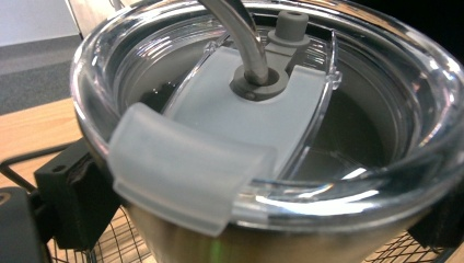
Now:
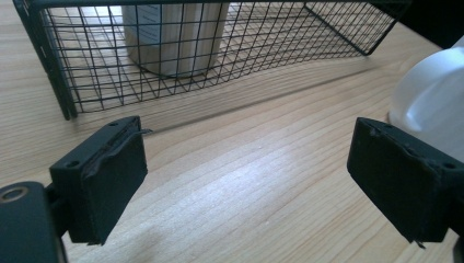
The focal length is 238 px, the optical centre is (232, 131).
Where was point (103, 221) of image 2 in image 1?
on the gripper
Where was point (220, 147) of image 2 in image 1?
out of view
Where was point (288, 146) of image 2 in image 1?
out of view
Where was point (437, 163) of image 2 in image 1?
on the gripper
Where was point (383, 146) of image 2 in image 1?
on the gripper
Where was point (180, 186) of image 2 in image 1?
out of view
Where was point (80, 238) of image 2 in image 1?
on the gripper
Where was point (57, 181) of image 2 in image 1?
on the gripper
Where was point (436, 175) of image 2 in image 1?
on the gripper
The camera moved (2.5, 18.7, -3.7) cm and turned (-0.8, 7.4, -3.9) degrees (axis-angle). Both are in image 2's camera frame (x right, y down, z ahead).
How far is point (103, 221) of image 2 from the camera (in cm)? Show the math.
In image 1: it moves with the camera, so can't triangulate
Estimated depth ≈ 7.1 cm
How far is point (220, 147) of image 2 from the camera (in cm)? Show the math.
In image 1: out of view, so can't triangulate
Estimated depth ≈ 17.9 cm
